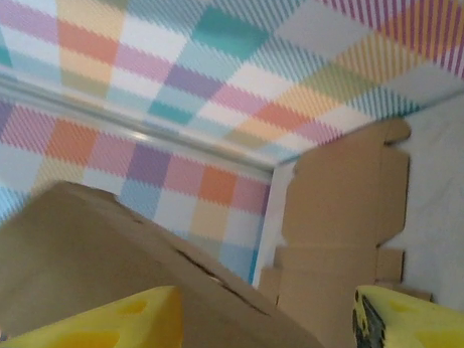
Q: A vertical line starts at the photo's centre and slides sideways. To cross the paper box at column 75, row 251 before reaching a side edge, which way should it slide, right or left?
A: left
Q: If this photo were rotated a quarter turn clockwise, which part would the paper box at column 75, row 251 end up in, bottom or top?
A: top
